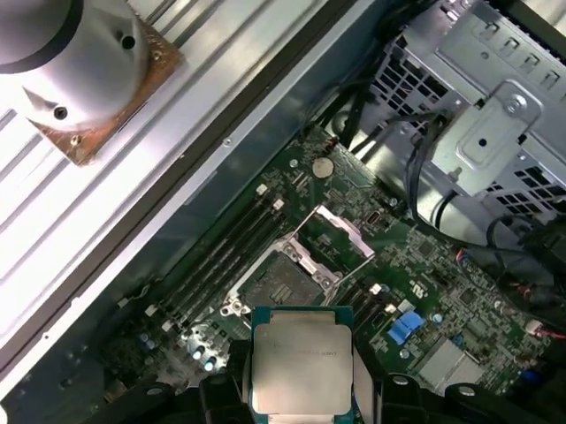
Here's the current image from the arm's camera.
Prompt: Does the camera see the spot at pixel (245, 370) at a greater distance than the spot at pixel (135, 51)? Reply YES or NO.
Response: NO.

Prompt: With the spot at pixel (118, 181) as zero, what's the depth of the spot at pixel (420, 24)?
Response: -0.093 m.

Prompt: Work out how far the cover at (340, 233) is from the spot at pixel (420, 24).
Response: 0.181 m.

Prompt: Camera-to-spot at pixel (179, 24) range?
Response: 0.365 m.

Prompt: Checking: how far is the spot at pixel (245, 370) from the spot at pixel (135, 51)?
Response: 0.321 m.

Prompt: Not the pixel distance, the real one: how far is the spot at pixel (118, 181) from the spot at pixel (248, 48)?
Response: 0.190 m.

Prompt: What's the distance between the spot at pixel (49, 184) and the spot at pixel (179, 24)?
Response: 0.212 m.

